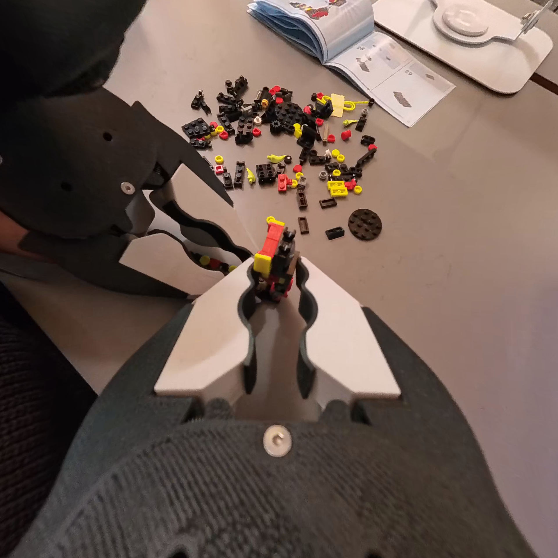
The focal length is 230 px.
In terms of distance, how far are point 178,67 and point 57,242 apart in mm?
286

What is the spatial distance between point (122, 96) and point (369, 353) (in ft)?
1.130

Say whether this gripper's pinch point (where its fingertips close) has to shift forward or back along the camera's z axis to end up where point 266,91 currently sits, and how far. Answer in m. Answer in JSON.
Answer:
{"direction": "forward", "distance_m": 0.109}

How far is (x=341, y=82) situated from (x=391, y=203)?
17.2cm

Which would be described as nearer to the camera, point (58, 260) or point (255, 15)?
point (58, 260)

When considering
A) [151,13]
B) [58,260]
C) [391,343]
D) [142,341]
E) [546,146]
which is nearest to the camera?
[391,343]

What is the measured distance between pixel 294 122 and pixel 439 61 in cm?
23.0

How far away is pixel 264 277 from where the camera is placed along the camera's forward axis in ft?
0.410

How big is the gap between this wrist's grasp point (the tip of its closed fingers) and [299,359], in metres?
0.082

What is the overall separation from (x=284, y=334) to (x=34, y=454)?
15.4cm

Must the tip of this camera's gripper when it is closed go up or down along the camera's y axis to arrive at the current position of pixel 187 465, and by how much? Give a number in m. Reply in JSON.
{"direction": "down", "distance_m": 0.051}

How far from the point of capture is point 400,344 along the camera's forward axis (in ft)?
0.254

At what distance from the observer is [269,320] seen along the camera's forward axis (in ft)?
0.625

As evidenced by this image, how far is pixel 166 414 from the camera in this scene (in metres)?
0.058

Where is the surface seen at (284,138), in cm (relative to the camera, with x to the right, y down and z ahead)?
(0.6, -14.9, 24.9)

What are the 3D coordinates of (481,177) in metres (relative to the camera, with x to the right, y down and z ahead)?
(0.217, -0.109, 0.250)

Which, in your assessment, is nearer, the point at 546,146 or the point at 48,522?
the point at 48,522

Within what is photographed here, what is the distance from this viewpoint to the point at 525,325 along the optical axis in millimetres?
202

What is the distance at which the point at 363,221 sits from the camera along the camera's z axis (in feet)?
0.729

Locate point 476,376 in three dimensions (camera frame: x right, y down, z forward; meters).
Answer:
(0.158, 0.078, 0.187)

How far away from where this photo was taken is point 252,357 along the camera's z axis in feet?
0.240

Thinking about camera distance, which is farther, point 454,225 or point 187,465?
point 454,225

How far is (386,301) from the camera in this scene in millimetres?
202

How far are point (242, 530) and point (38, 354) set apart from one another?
18.7cm

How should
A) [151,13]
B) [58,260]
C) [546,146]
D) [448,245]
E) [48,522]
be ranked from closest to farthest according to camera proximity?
[48,522]
[58,260]
[448,245]
[546,146]
[151,13]

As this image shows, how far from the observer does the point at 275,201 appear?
22.5 cm

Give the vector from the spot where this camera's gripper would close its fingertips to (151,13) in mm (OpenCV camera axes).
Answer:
(-161, -320, 143)
